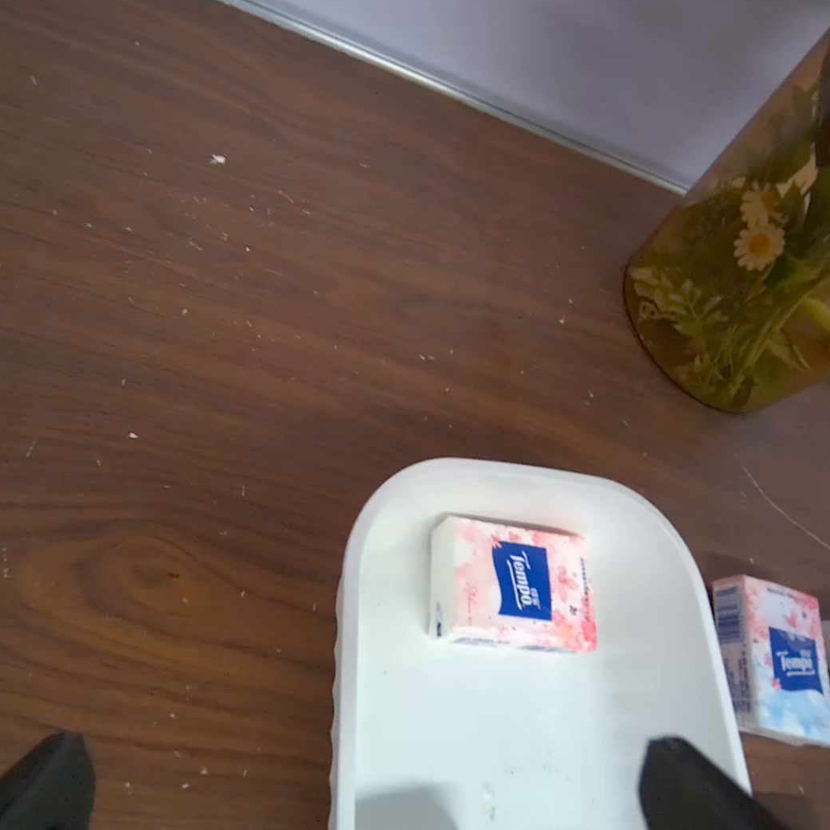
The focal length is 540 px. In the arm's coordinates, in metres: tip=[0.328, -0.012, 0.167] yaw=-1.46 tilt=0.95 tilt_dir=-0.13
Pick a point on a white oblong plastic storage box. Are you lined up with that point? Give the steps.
White oblong plastic storage box: pixel (491, 745)
Spot straight below the gripper: (265, 731)
Offset right in the image: about 0.103 m
Offset up in the image: about -0.006 m
Image right, in the arm's axes = (cos(yaw), sin(yaw)) = (cos(-1.46), sin(-1.46)) = (0.111, -0.994)
Image up, in the arm's axes = (-sin(yaw), cos(yaw)) = (0.994, 0.111)
Move = offset right * image right + offset up * image up = 0.103 * (0.111, -0.994) + (-0.006) * (0.994, 0.111) = (0.005, -0.103) m
Goal = tip + move = (0.328, -0.012) + (0.005, -0.103) = (0.333, -0.115) m
Length of the move = sqrt(0.005^2 + (-0.103)^2) = 0.103 m
Lined up (within 0.02 m)? 0.103 >= 0.02, so no
